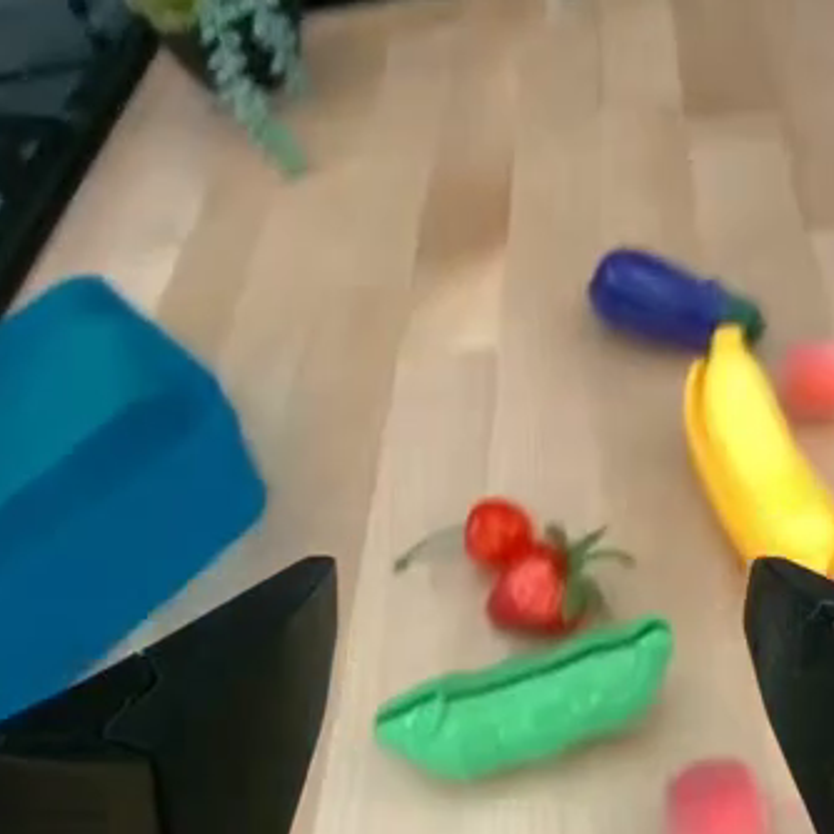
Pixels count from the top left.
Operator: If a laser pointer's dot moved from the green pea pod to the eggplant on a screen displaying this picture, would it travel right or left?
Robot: right
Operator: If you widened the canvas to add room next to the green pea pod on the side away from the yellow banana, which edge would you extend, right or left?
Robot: left
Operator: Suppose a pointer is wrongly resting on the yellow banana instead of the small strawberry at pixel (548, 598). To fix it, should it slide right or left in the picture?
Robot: left
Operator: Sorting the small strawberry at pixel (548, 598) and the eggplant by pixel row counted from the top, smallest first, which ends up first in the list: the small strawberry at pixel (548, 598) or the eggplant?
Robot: the eggplant
